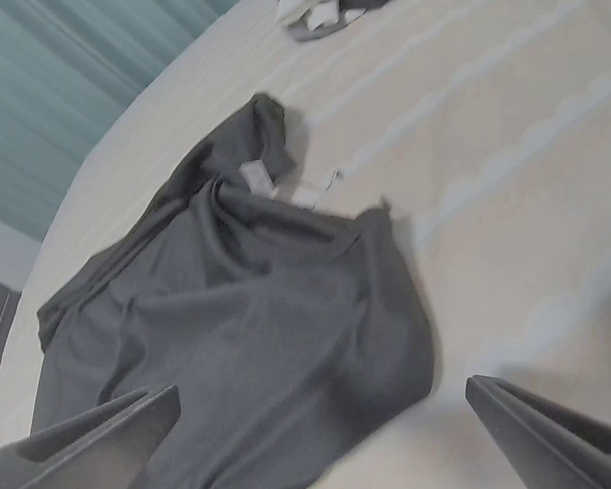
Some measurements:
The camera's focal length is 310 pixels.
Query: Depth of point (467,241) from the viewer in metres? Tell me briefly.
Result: Point (467,241) is at a depth of 0.139 metres.
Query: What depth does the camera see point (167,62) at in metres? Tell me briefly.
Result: From the lens, point (167,62) is about 1.402 metres away.
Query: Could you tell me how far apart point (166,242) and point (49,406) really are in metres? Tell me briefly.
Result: The estimated distance from point (49,406) to point (166,242) is 0.302 metres.
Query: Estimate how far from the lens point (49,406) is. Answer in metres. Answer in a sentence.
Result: In this image, the depth of point (49,406) is roughly 0.327 metres.
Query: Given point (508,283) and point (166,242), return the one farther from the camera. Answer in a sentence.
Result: Of point (508,283) and point (166,242), the more distant from the viewpoint is point (166,242).
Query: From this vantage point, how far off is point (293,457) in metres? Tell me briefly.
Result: Measured from the camera, point (293,457) is 0.135 metres away.
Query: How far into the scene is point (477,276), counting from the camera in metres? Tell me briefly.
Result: By my estimate, point (477,276) is 0.130 metres from the camera.
